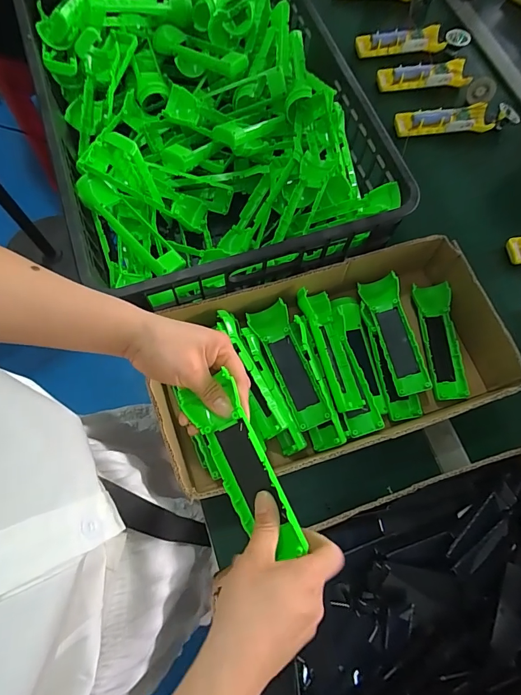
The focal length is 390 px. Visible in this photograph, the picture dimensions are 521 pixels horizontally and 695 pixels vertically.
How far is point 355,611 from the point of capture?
1.321 ft

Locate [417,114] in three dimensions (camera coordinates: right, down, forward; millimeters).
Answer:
(280, -414, 692)

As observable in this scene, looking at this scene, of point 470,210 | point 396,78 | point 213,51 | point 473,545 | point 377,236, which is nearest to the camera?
point 473,545

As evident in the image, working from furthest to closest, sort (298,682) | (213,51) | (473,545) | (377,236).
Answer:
(213,51) → (377,236) → (473,545) → (298,682)

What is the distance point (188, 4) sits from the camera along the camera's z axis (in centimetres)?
61.4

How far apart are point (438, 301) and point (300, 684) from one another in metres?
0.488

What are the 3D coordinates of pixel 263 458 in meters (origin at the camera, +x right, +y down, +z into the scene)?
(0.002, 0.092, 0.322)

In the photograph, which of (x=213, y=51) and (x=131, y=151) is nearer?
(x=131, y=151)

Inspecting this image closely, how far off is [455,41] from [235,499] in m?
0.962

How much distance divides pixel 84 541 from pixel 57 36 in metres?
0.676

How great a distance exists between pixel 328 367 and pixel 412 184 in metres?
0.249

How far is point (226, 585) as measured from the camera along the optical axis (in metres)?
0.278

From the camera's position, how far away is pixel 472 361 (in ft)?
1.688

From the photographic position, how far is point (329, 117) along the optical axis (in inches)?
22.90

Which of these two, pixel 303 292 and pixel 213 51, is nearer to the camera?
pixel 303 292

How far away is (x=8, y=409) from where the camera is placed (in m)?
0.207

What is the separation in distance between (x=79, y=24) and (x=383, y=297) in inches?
23.83

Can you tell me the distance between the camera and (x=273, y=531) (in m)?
0.306

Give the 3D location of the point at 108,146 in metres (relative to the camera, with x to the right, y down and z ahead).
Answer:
(-0.175, -0.232, 0.449)

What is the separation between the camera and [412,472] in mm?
490

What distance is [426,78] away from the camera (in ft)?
2.394

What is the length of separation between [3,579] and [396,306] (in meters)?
0.490

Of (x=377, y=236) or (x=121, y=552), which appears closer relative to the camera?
(x=121, y=552)
